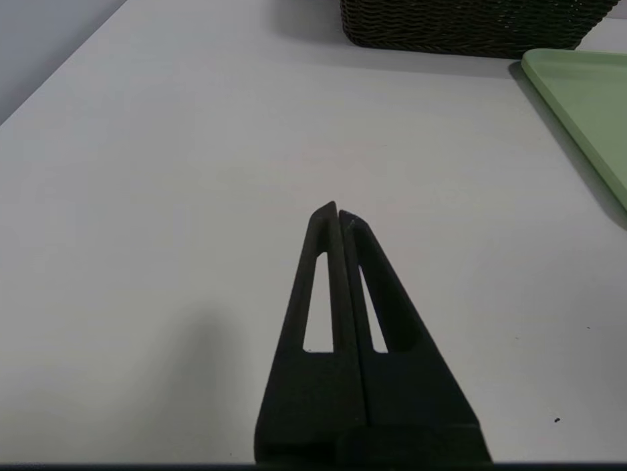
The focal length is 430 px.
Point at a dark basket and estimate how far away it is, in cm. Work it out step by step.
Pixel: (469, 22)
Endpoints: (343, 24), (596, 24)
Span in the image = 596 - 343 = 253 px
Physical span ≈ 23.8 cm
Distance from the camera = focal length × physical span / span in the image = 430 × 23.8 / 253 = 40.5 cm
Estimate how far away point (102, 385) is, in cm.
17.9
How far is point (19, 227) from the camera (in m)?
0.240
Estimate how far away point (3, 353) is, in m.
0.187
